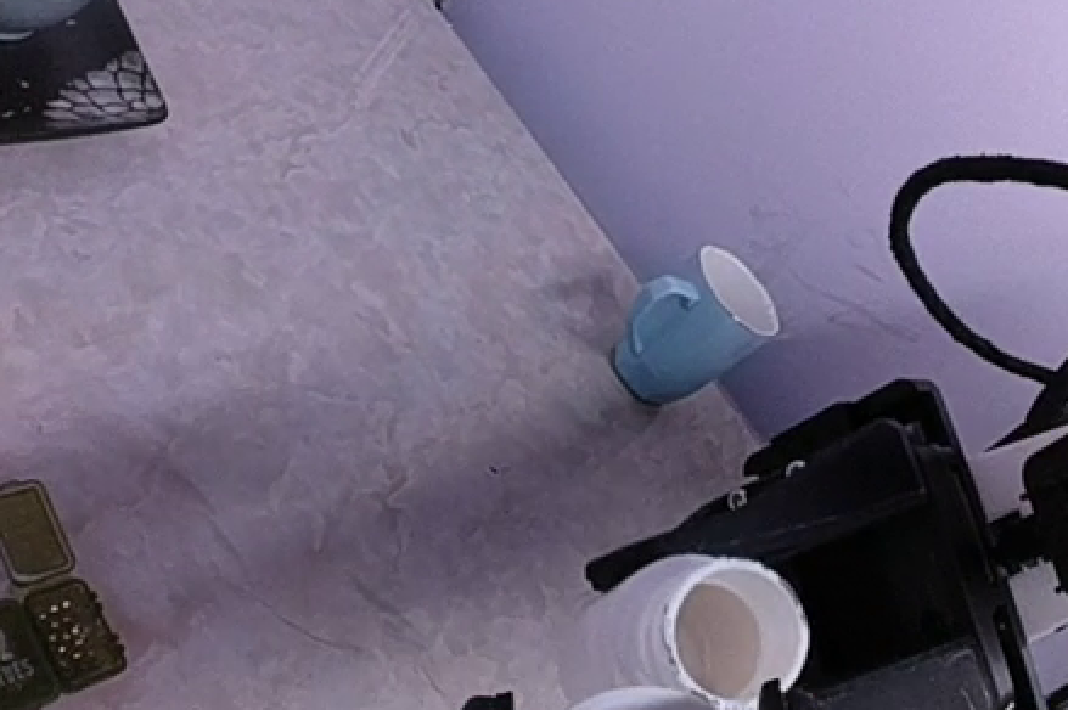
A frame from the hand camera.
### Which half, bottom or top, does the pale blue mug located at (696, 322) occupy after the frame is given a three-quarter turn anticlockwise?
Bottom.

### To centre the pale blue mug, which direction would be counterproductive to pan, right or left?
Left.

